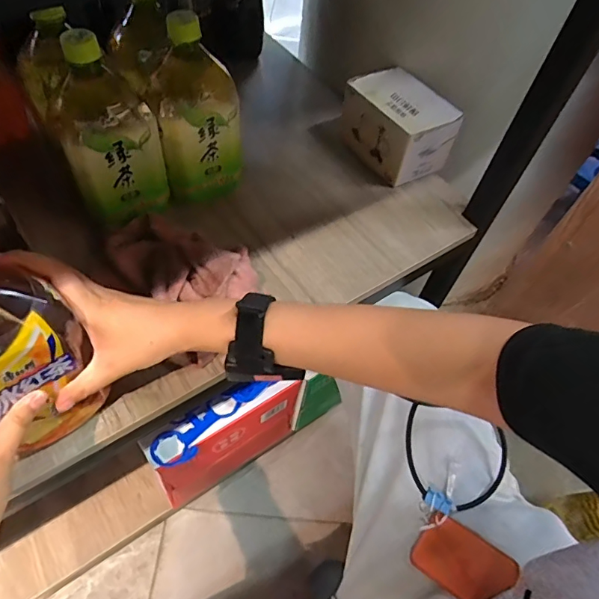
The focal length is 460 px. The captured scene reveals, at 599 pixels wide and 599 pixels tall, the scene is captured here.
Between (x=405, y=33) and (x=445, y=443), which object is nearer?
(x=445, y=443)

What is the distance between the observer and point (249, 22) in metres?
0.722

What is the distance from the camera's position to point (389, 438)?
49.3 cm

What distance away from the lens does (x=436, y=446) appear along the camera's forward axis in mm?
464

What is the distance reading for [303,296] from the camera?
1.661 feet

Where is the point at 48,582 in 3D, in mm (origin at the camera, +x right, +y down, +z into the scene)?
(-348, 392, 634)

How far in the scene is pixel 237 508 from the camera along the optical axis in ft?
2.516

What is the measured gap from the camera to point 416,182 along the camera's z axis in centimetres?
63.1

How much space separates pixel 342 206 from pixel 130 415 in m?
0.355

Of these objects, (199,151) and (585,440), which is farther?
(199,151)

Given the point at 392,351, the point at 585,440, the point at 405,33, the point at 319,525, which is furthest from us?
the point at 319,525

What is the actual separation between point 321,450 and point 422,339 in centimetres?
59.0

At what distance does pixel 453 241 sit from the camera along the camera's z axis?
1.903 feet

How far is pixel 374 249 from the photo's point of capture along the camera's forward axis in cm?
55.5

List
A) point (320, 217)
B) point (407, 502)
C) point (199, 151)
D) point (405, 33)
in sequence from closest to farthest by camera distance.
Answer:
1. point (407, 502)
2. point (199, 151)
3. point (320, 217)
4. point (405, 33)

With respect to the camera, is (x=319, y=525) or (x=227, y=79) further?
(x=319, y=525)

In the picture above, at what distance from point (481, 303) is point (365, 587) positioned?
0.746 meters

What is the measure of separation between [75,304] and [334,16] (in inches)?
23.54

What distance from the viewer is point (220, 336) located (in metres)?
0.349

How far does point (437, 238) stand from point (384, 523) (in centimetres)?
33.5

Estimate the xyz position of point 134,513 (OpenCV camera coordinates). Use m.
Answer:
(-0.250, 0.323, 0.691)

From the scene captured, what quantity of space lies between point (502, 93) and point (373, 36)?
22.0 cm

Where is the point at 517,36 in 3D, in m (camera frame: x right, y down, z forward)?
(0.240, -0.289, 0.504)
